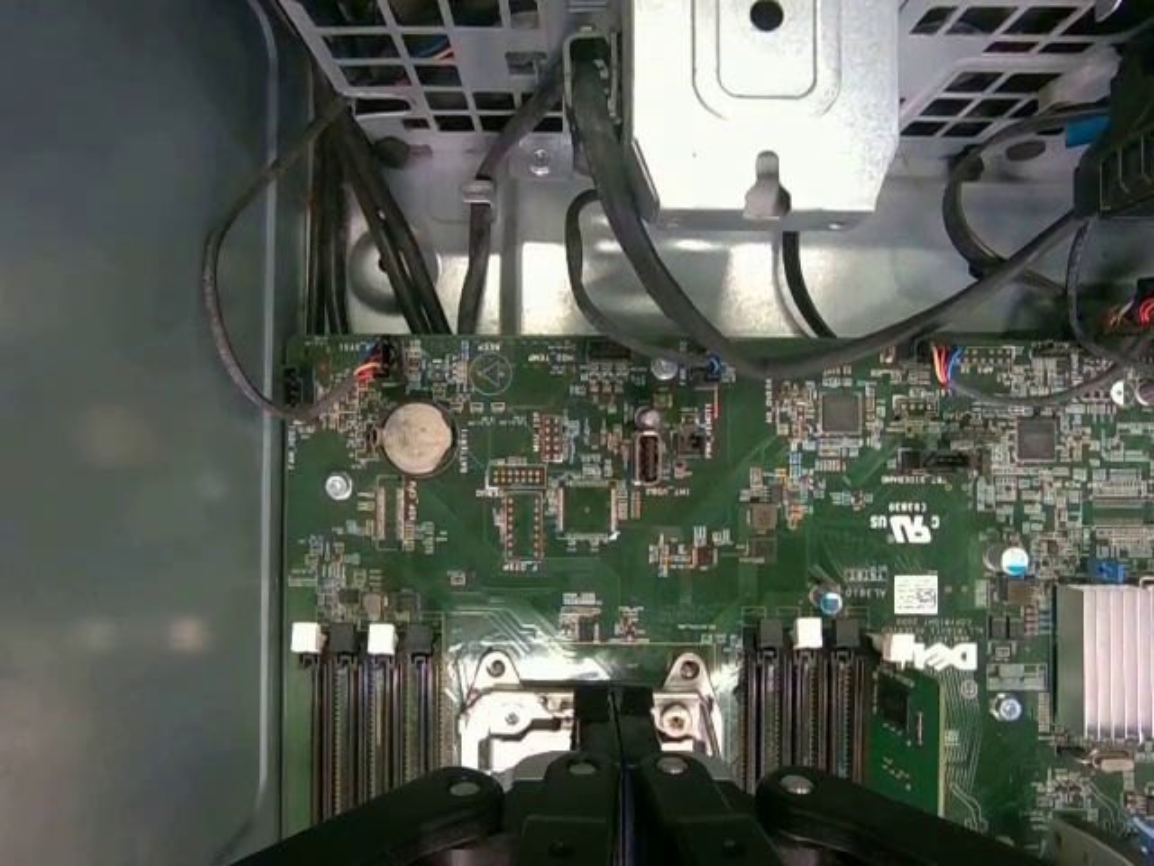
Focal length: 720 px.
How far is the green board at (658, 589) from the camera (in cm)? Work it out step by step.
Physical span ≈ 22.4 cm
Endpoints: (286, 581), (1052, 599)
Span in pixels = √((1052 − 286)² + (599 − 581)²) = 766 px
Distance from the camera = focal length × physical span / span in pixels = 720 × 22.4 / 766 = 21.1 cm
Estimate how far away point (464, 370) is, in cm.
20.9
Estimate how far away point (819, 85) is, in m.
0.128
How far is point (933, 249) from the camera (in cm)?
22.3
